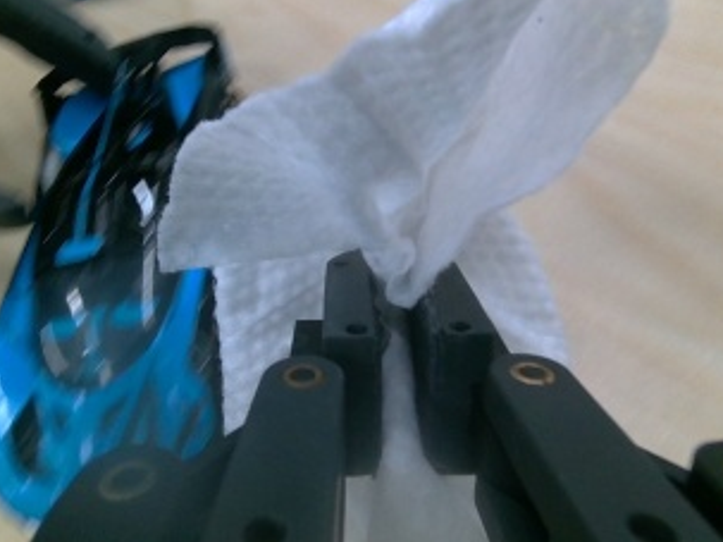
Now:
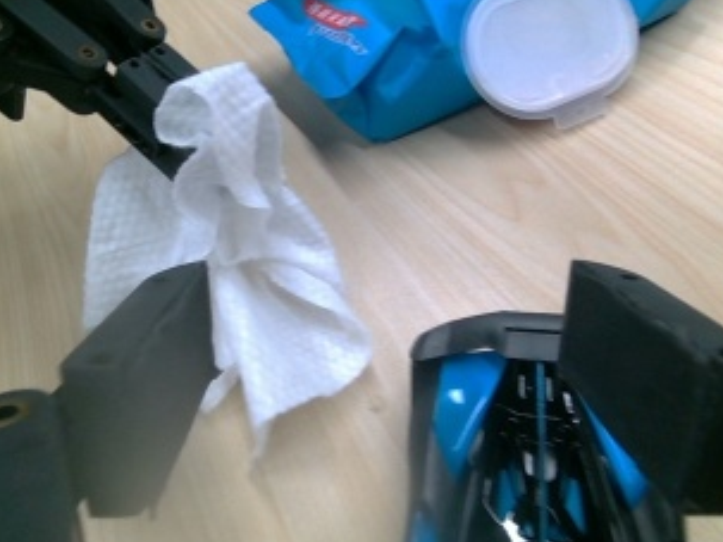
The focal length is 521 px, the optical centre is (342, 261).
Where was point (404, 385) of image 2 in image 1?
hidden
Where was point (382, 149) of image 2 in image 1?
[87, 1]
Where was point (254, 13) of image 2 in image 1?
out of view
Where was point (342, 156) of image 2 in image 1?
hidden
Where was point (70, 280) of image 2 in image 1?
out of view
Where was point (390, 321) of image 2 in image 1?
hidden
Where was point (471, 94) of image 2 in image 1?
out of view
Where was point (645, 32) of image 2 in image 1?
out of view
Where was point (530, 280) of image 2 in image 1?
hidden
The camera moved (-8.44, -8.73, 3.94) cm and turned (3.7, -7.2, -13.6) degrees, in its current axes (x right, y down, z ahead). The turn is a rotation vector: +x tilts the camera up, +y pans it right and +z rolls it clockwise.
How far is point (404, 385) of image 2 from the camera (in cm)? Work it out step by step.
Match in image 1: hidden, so can't triangulate
Depth by eye ~ 17.4 cm
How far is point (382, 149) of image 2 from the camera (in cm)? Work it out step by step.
Match in image 1: (87, 1)
Lens distortion: small
With the camera's turn undone = (87, 1) rotated by (-3.7, 7.2, 13.6) degrees = (228, 11)
Parallax in x = 228 - 382 = -154 px
Pixels from centre = 228 - 342 = -114 px
Depth = (focal length * move right - pixels from centre * move ahead) / parallax = (521 * (-8.44) - (-114) * 3.94) / (-154) = (-4397.24 - (-449.16)) / (-154) = -3948.08 / (-154) = 25.6 cm
